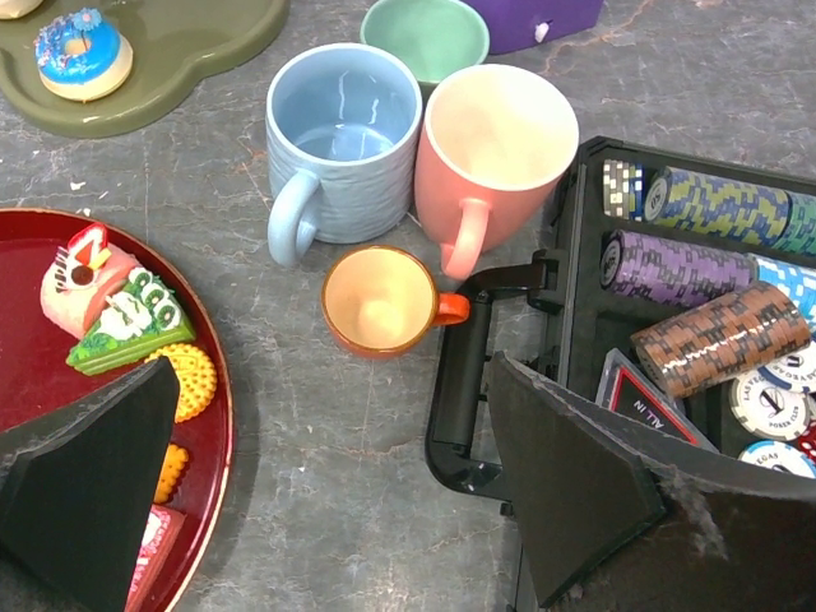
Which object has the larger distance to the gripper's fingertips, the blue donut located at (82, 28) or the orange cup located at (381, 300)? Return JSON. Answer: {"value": "blue donut"}
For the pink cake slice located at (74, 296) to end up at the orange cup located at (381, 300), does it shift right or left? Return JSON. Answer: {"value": "right"}
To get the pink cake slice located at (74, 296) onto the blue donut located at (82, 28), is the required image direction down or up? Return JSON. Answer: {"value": "up"}
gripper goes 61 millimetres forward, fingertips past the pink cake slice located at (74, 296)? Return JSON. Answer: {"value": false}
